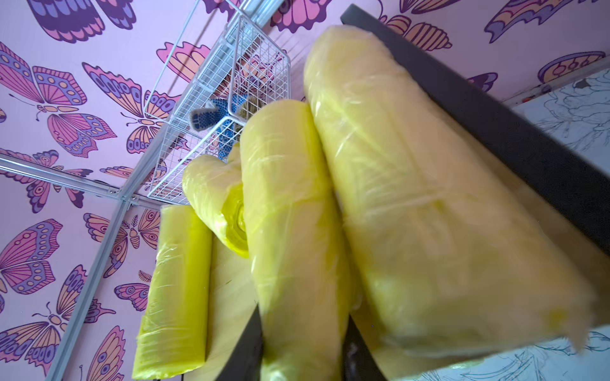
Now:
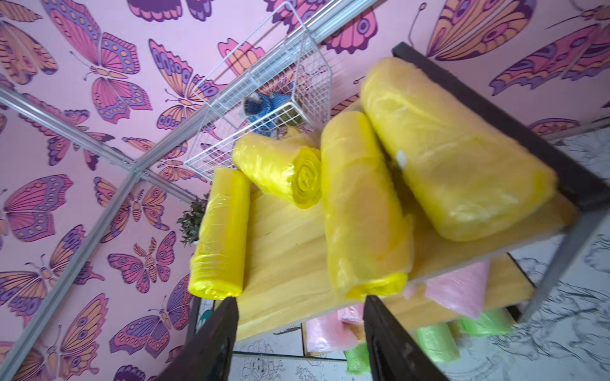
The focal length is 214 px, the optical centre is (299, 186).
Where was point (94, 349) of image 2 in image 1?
[120, 379]
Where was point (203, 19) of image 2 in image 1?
[129, 27]
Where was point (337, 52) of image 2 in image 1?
[293, 31]
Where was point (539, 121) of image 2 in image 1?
[554, 61]
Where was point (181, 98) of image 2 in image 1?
[141, 119]
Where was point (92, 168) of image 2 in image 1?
[79, 205]
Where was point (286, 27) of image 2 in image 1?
[224, 14]
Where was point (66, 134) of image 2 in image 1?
[42, 178]
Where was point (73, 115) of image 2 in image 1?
[43, 157]
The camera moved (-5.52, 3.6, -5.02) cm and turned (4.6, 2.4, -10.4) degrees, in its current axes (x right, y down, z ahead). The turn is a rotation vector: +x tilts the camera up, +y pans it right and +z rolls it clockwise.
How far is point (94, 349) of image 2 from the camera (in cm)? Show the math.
Match in image 1: (120, 379)
Lens distortion: small, but non-square pixels can throw off triangulation
Depth by eye ≈ 62.3 cm
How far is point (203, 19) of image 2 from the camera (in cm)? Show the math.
Match in image 1: (129, 27)
Lens distortion: small, but non-square pixels can throw off triangulation
Depth by eye ≈ 37.9 cm
